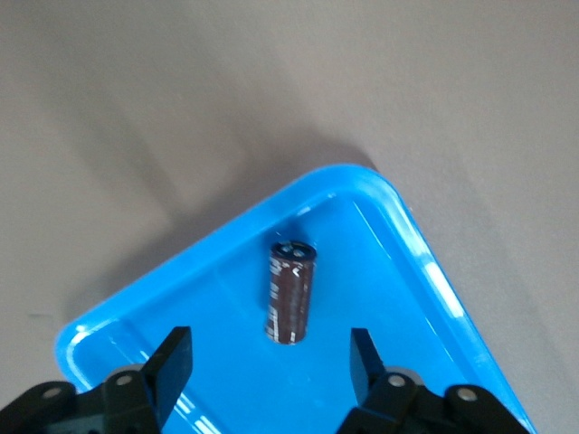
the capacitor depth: 21.2 cm
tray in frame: YES
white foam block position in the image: no white foam block visible
